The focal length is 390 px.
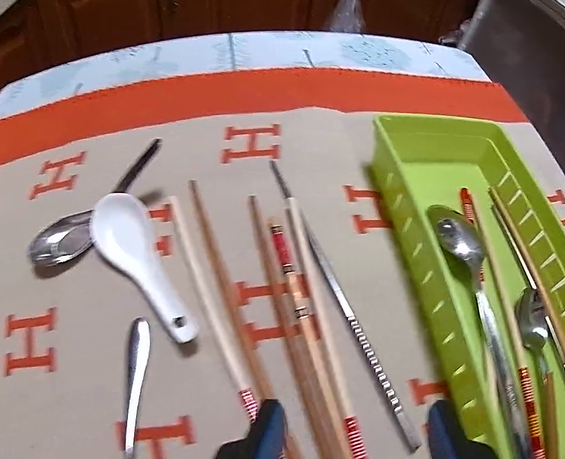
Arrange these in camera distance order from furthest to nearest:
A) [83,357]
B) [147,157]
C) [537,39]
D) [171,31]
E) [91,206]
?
[171,31], [537,39], [91,206], [147,157], [83,357]

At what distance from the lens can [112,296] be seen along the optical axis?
0.766 ft

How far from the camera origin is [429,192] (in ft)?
0.955

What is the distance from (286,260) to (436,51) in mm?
405

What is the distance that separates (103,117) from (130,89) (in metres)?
0.048

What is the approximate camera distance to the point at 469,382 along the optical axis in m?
0.177

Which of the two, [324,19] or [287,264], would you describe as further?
[324,19]

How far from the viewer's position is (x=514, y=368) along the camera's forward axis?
0.204m

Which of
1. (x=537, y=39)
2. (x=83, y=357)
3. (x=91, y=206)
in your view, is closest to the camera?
(x=83, y=357)

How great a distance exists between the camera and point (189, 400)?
196 mm

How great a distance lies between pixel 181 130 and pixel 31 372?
8.85 inches

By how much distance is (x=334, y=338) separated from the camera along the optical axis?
0.717 feet

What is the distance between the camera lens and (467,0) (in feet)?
2.777

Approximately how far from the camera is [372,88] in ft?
1.237

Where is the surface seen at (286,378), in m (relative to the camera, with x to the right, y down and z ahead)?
(0.001, 0.083, 0.204)

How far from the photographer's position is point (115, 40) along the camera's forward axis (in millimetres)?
829

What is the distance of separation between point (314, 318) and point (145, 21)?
903 mm

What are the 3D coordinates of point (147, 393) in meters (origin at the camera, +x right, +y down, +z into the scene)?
(-0.081, 0.088, 0.198)

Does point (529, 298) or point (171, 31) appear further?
point (171, 31)

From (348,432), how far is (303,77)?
335 mm

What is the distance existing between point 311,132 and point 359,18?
2.396 ft

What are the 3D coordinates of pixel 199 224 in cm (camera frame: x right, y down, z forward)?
(-5.8, -0.5, 26.7)
